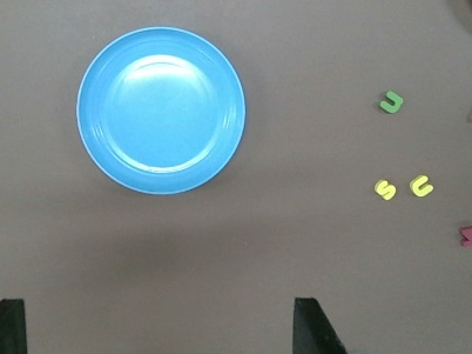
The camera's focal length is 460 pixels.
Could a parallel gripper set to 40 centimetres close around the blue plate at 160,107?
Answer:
yes
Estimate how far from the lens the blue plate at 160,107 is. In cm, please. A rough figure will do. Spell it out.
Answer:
fifty-five centimetres
